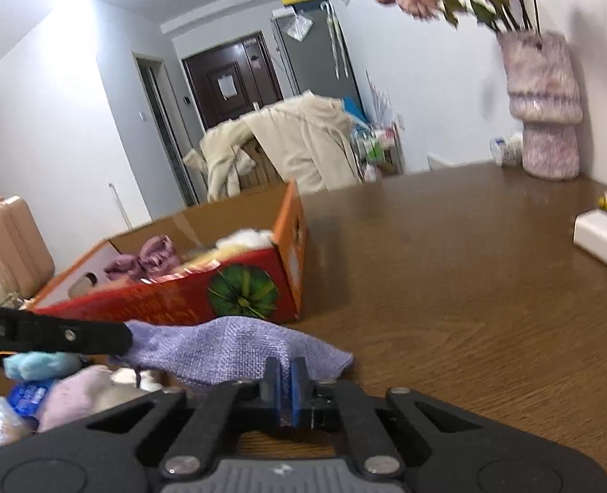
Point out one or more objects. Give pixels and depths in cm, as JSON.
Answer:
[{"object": "box", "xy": [173, 298], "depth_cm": 26.1}, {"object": "purple cloth", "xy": [237, 344], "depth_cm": 15.0}]

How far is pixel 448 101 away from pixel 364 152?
76.8cm

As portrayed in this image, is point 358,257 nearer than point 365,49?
Yes

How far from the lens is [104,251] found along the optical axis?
463 mm

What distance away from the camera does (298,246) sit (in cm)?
33.7

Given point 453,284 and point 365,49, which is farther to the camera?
point 365,49

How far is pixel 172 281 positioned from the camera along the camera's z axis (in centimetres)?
25.3

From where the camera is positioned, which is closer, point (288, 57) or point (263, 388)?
point (263, 388)

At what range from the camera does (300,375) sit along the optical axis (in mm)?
112

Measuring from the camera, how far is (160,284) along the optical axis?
0.836 feet

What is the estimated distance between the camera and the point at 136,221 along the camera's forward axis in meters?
2.677

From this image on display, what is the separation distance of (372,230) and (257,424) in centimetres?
33.3

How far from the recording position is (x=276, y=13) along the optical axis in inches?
94.56

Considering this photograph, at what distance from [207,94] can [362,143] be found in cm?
338.6

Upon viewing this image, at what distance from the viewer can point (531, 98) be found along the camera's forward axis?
38.3 cm

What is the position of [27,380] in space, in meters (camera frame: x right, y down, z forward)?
(-0.259, 0.118, 0.220)

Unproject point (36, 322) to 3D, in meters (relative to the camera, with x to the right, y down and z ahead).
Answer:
(-0.153, 0.039, 0.146)

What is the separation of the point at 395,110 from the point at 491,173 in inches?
54.03
